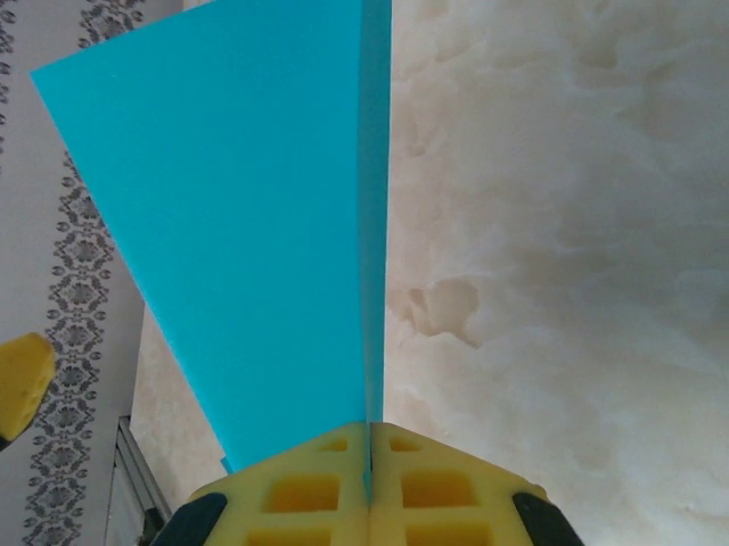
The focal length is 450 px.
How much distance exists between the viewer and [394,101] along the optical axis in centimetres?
23.3

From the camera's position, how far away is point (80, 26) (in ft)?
1.867

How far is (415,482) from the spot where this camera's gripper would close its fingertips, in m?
0.024

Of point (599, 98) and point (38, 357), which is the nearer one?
point (599, 98)

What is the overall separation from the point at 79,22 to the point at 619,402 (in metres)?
0.719

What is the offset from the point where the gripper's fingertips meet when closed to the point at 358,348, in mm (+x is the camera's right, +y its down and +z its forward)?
(-2, -20, 7)

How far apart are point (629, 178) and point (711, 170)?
0.021 meters

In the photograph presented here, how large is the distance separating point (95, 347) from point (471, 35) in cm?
64.6

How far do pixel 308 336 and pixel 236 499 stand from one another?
43mm

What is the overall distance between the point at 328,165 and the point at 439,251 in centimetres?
12.3

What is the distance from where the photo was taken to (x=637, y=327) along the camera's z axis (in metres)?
0.136

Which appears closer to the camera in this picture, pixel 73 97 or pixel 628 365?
pixel 73 97

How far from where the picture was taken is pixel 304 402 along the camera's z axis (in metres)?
0.108

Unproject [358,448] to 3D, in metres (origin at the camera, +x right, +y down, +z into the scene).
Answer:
(-0.001, 0.030, 0.078)

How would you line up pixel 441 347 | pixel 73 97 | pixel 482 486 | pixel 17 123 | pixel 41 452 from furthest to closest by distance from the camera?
pixel 41 452, pixel 17 123, pixel 441 347, pixel 73 97, pixel 482 486

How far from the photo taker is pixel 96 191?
0.311 feet

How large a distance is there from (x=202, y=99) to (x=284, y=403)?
70mm

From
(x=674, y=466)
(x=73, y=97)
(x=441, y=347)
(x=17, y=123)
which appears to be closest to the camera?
(x=73, y=97)

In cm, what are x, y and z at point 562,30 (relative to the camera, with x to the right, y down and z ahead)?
(7.2, -9.1, 16.3)

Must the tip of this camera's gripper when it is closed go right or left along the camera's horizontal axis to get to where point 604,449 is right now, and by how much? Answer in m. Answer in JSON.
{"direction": "right", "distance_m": 0.075}

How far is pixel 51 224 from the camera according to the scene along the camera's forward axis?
22.84 inches

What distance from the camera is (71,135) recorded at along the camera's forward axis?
9.1 cm

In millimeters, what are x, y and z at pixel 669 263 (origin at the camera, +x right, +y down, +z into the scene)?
(90, -4, 131)

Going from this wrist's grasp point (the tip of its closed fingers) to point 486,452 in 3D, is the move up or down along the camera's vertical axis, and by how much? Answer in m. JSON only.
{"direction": "down", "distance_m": 0.033}

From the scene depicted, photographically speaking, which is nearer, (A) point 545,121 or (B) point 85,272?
(A) point 545,121

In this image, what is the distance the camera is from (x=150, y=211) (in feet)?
0.311

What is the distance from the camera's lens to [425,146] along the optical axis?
21.3cm
